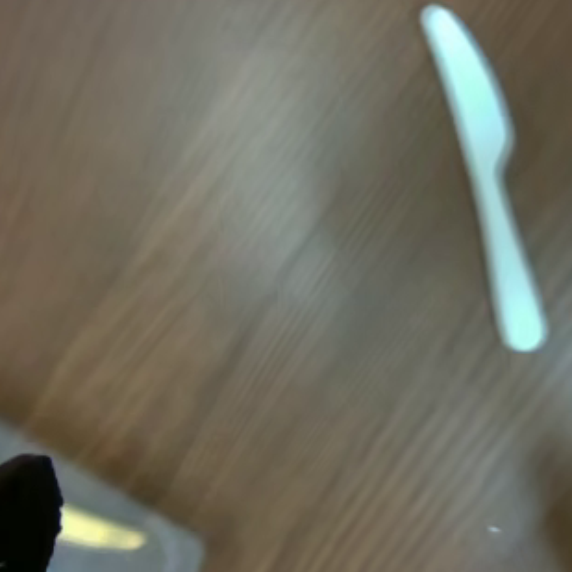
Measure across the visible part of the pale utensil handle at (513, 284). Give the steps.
True span ~ 9.4 cm
Edges: (491, 175), (526, 349)
Apparent span = sqrt((526 - 491)**2 + (349 - 175)**2) = 177 px
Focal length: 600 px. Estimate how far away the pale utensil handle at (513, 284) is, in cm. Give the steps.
Distance = focal length * true span / apparent span = 600 * 9.4 / 177 = 31.9 cm
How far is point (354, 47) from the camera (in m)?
0.29
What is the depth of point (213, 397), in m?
0.34
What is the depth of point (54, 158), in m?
0.31
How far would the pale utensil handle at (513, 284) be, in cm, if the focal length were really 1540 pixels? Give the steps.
Distance = focal length * true span / apparent span = 1540 * 9.4 / 177 = 81.8 cm
